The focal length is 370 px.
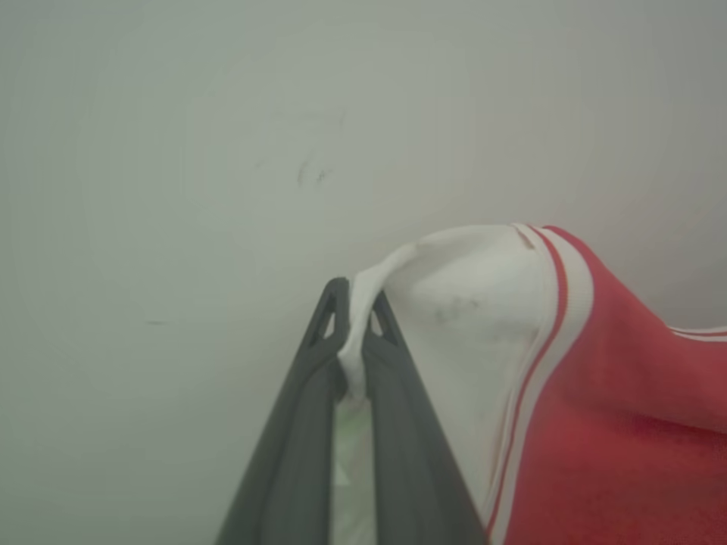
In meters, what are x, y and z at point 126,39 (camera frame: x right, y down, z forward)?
(-0.126, -0.123, 0.188)

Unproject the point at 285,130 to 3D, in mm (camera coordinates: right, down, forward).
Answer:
(-45, -82, 211)

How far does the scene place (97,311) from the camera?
0.24m

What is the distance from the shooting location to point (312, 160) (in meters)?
0.22

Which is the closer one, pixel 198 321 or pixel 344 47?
pixel 344 47

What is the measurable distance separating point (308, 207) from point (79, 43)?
0.15 metres

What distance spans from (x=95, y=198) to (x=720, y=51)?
1.307 ft

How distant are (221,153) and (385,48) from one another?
0.11 metres

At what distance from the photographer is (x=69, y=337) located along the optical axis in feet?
0.81

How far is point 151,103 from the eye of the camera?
200 millimetres

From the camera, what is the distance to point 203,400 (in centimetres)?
25.9

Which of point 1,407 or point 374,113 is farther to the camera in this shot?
point 1,407

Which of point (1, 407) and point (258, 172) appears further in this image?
point (1, 407)

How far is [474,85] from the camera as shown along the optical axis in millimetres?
208

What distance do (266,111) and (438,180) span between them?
108mm

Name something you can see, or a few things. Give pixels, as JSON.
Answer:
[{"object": "garment", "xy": [645, 424]}]

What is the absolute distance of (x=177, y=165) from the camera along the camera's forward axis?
214 mm

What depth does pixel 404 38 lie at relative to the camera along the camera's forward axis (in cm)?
19.7
